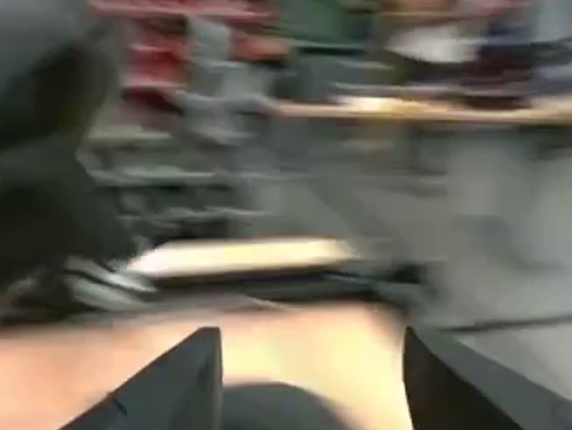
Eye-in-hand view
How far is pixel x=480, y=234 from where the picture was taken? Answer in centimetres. 331.6 centimetres
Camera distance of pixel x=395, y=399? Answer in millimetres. 520 millimetres
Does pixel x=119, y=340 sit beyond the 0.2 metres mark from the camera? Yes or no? Yes
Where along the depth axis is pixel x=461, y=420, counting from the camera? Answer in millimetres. 79 millimetres
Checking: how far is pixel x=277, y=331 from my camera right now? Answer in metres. 0.598 metres
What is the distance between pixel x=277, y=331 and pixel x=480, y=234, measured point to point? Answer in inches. 116.0 inches
